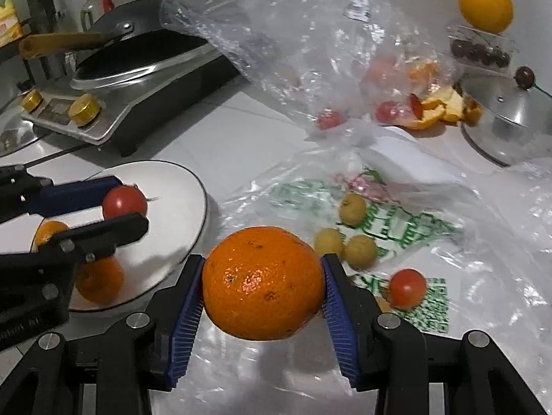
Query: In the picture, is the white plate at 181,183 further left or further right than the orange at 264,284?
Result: Left
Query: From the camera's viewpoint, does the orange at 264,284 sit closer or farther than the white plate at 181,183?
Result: Closer
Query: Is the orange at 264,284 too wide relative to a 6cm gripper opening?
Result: No
